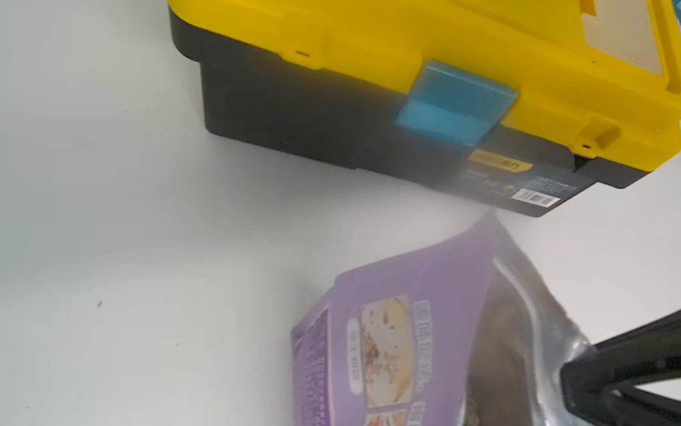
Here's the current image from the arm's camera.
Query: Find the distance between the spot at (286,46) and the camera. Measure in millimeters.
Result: 272 millimeters
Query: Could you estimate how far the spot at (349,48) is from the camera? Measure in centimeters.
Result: 26.7 centimeters
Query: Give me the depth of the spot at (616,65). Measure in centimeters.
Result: 28.6 centimeters
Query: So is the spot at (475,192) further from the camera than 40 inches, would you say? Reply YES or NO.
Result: NO
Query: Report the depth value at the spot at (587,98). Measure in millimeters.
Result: 287 millimeters
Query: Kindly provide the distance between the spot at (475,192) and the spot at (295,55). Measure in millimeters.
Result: 218 millimeters
